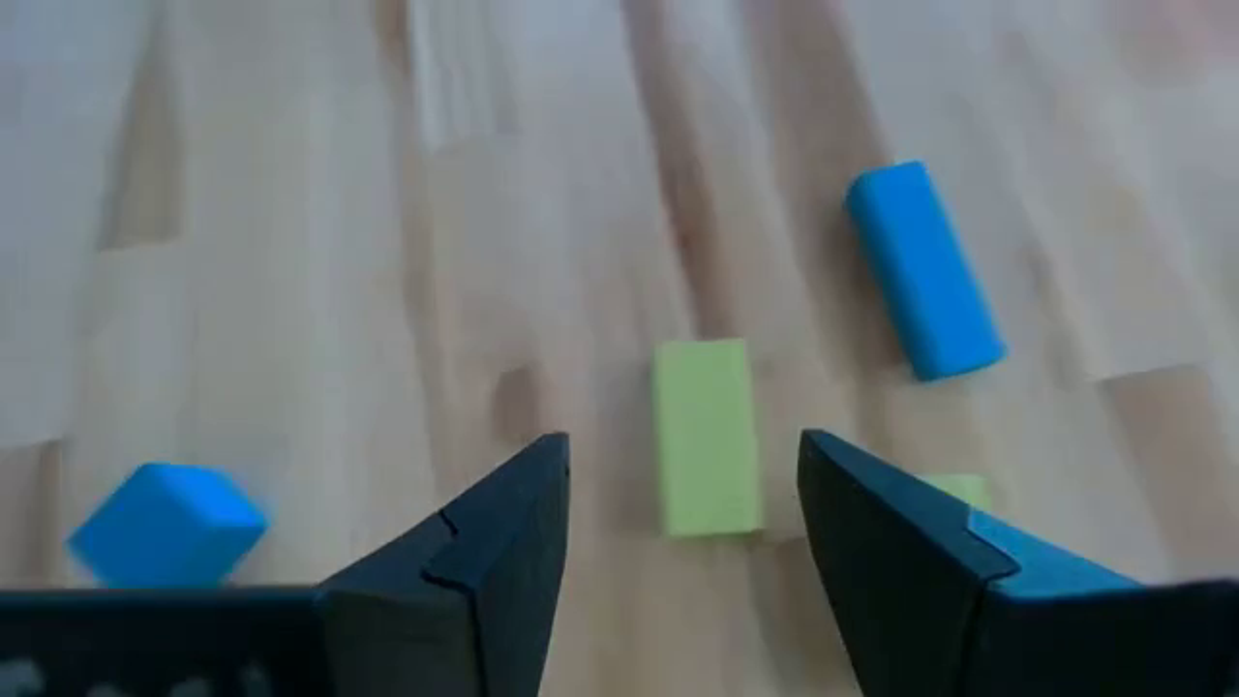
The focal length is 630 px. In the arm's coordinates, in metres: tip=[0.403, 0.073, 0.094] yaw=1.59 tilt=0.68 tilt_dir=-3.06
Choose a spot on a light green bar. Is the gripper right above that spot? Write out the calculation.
Light green bar: pixel (705, 436)
Going straight down, the gripper lands at: (675, 501)
Offset right in the picture ≈ 0.009 m
Offset up in the picture ≈ 0.020 m
Picture right, in the arm's axes = (cos(yaw), sin(yaw)) = (cos(1.59), sin(1.59)) = (-0.019, 1.000)
Picture up, in the arm's axes = (-sin(yaw), cos(yaw)) = (-1.000, -0.019)
Move = offset right × picture right + offset up × picture up = 0.009 × (-0.019, 1.000) + 0.020 × (-1.000, -0.019) = (-0.020, 0.009) m
New position = tip + move = (0.403, 0.073) + (-0.020, 0.009) = (0.383, 0.082) m
Length of the move = √((-0.020)² + 0.009²) = 0.022 m
Lined up (within 0.02 m)? 0.022 ≥ 0.02, so no
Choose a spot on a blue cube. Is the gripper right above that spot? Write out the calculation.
Blue cube: pixel (167, 523)
Going straight down, the gripper lands at: (675, 501)
Offset right in the picture ≈ -0.145 m
Offset up in the picture ≈ -0.008 m
Picture right, in the arm's axes = (cos(yaw), sin(yaw)) = (cos(1.59), sin(1.59)) = (-0.019, 1.000)
Picture up, in the arm's axes = (-sin(yaw), cos(yaw)) = (-1.000, -0.019)
Move = offset right × picture right + offset up × picture up = -0.145 × (-0.019, 1.000) + (-0.008) × (-1.000, -0.019) = (0.011, -0.145) m
New position = tip + move = (0.403, 0.073) + (0.011, -0.145) = (0.414, -0.072) m
Length of the move = √(0.011² + (-0.145)²) = 0.145 m
Lined up (within 0.02 m)? 0.145 ≥ 0.02, so no
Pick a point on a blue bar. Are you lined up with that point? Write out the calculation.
Blue bar: pixel (926, 270)
Going straight down, the gripper lands at: (675, 501)
Offset right in the picture ≈ 0.084 m
Offset up in the picture ≈ 0.073 m
Picture right, in the arm's axes = (cos(yaw), sin(yaw)) = (cos(1.59), sin(1.59)) = (-0.019, 1.000)
Picture up, in the arm's axes = (-sin(yaw), cos(yaw)) = (-1.000, -0.019)
Move = offset right × picture right + offset up × picture up = 0.084 × (-0.019, 1.000) + 0.073 × (-1.000, -0.019) = (-0.075, 0.083) m
New position = tip + move = (0.403, 0.073) + (-0.075, 0.083) = (0.328, 0.156) m
Length of the move = √((-0.075)² + 0.083²) = 0.112 m
Lined up (within 0.02 m)? 0.112 ≥ 0.02, so no
